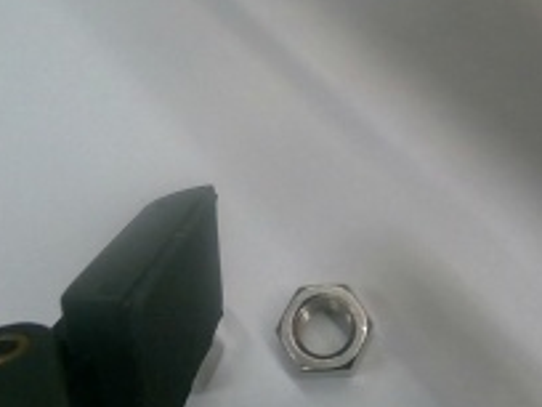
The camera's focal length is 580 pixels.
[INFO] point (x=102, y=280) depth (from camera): 7.4 centimeters
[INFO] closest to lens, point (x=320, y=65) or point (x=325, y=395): Point (x=325, y=395)
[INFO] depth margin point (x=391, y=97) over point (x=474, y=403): 3.8 centimeters
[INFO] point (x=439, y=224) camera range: 15.5 centimeters
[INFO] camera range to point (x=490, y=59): 17.2 centimeters
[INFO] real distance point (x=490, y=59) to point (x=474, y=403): 10.2 centimeters
